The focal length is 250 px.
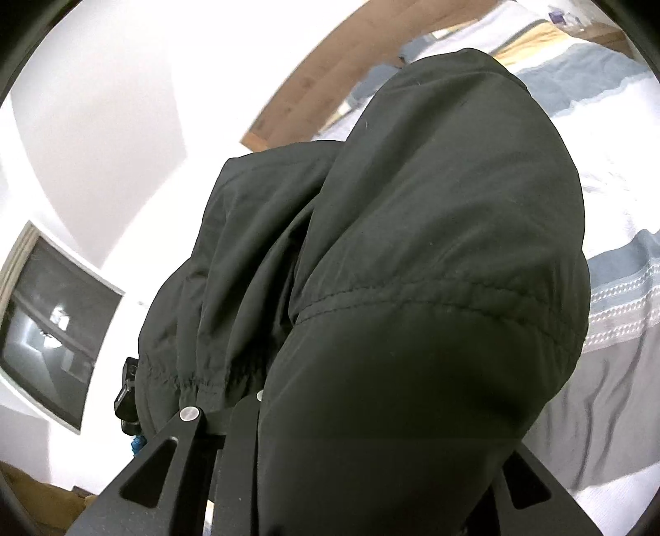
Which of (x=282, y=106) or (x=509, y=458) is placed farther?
(x=282, y=106)

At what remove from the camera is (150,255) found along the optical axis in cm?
127.3

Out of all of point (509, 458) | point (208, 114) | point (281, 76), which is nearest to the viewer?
point (509, 458)

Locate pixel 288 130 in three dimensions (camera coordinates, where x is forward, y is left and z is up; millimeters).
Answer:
(1332, 282, 909)

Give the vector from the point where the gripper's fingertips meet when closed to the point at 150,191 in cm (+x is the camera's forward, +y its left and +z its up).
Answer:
(123.1, 130.2, 66.0)

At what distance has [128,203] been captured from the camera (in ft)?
3.963

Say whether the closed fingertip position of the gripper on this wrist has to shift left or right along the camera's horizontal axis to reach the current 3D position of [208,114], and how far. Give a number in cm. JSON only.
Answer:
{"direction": "left", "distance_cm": 82.9}

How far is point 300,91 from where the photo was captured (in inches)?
43.78

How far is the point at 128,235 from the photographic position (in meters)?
1.217

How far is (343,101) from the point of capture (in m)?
1.124

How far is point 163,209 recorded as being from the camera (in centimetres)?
139.2

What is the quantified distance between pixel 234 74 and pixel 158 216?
1027 mm

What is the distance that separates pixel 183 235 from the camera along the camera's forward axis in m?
1.439

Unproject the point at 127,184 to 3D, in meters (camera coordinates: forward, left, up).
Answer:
(1.145, 1.343, 0.619)

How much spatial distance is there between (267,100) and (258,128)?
8.13 inches

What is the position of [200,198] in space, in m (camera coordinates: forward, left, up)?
(1.568, 0.965, 0.587)

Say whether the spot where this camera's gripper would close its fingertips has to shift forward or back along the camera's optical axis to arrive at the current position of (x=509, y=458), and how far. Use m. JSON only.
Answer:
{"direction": "back", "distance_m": 0.083}

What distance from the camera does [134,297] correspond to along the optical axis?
3.755 feet

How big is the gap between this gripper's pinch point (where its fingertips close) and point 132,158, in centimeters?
180.0

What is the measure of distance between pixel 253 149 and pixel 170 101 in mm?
723

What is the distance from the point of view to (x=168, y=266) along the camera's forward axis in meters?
1.329

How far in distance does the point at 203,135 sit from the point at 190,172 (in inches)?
12.50

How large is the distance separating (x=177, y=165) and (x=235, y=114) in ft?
2.083

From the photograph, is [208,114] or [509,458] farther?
[208,114]

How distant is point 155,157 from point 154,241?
59.7 cm

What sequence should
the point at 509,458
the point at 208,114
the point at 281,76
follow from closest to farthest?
1. the point at 509,458
2. the point at 281,76
3. the point at 208,114
